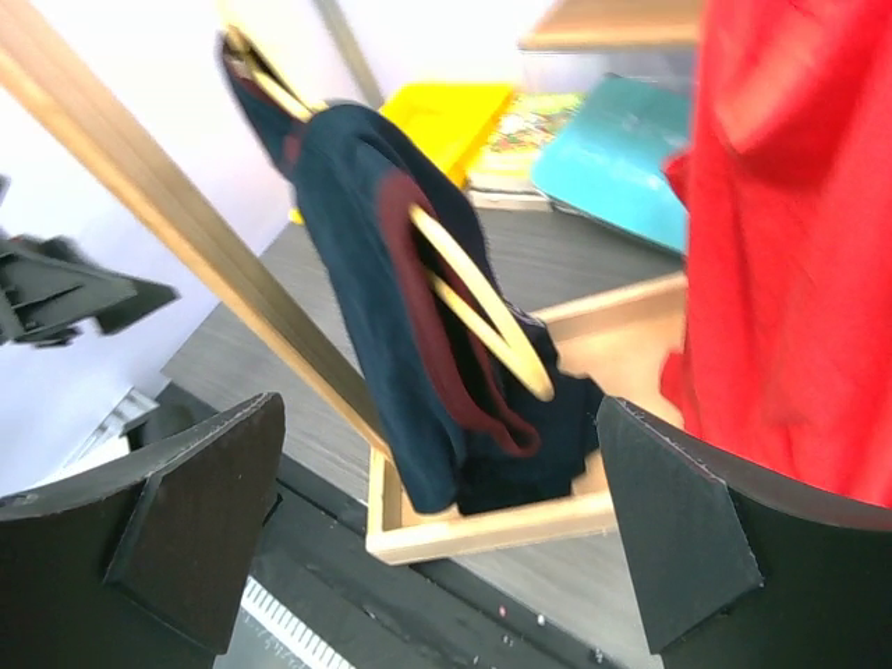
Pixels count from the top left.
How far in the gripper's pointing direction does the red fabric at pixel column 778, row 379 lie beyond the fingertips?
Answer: 110 mm
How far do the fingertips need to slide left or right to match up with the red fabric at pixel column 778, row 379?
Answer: 205 mm to the right
